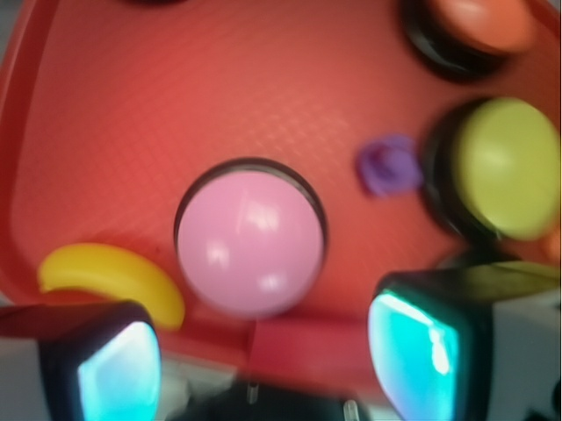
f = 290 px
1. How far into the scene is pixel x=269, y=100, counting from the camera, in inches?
It's 6.6 inches away.
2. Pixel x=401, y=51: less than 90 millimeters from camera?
no
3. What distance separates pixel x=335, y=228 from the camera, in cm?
Roughly 17.2 centimeters.
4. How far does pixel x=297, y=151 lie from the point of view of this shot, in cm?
Close to 16.8 centimeters.
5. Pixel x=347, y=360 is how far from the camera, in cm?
15.5 centimeters.
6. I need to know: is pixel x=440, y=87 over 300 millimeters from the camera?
no
